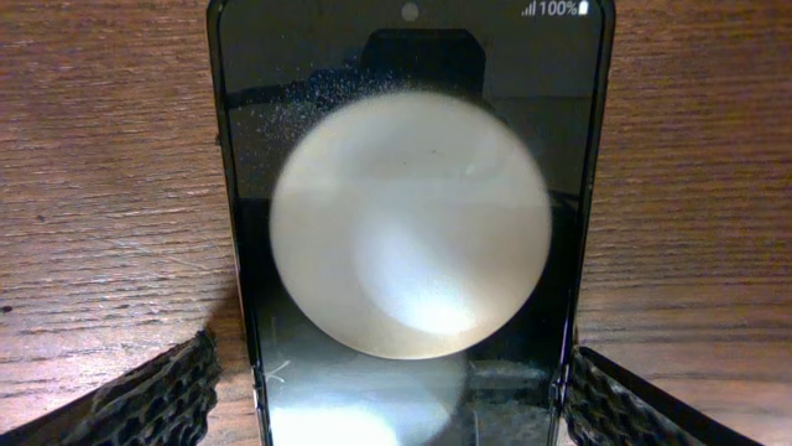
Q1. What's the distance to the phone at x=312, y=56 from the camera position? Measure in centimetres.
A1. 7.6 centimetres

Q2. The phone — how much sideways and how much up or down to line up? Measure in centimetres.
A2. 1.5 centimetres left / 6.7 centimetres up

